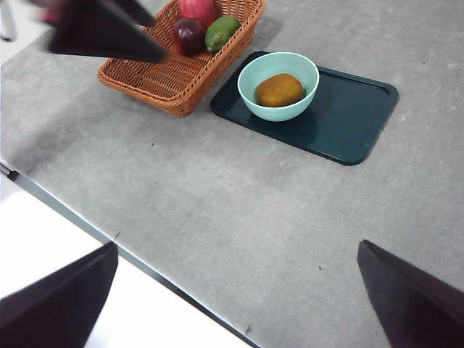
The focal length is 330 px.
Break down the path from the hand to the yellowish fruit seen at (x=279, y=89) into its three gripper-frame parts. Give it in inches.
2.4 in to the right, 0.5 in up and 15.6 in forward

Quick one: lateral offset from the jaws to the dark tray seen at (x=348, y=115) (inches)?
6.6 in to the right

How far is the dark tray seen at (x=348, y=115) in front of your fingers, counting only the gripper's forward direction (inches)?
About 15.5 in

